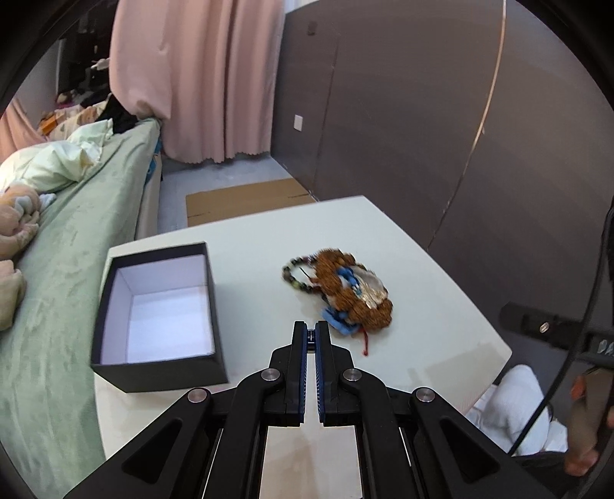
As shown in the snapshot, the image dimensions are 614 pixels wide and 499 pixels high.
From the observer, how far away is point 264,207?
46.04 inches

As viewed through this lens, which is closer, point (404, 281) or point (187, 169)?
point (404, 281)

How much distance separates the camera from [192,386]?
160mm

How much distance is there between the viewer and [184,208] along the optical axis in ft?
3.632

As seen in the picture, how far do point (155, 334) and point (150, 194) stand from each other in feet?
2.557

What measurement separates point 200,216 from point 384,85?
39.30 inches

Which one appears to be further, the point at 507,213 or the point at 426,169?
the point at 426,169

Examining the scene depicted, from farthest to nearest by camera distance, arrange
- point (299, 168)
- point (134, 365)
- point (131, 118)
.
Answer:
1. point (299, 168)
2. point (131, 118)
3. point (134, 365)

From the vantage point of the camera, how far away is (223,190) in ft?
4.129

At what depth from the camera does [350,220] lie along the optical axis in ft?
1.182

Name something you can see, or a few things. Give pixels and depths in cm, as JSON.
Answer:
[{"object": "white table", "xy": [253, 245], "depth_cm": 29.7}, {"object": "open black box", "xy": [161, 311], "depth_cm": 20.7}]

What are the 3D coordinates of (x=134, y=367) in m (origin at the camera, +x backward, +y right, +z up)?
(-0.116, -0.117, -0.067)

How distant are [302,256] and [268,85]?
1548 mm

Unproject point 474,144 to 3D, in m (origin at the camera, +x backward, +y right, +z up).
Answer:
(-0.448, 0.440, 0.325)

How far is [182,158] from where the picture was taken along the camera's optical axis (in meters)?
1.349

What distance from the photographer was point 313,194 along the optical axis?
1282 mm

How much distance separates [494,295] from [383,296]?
52.2 cm

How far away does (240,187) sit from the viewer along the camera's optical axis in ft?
4.255
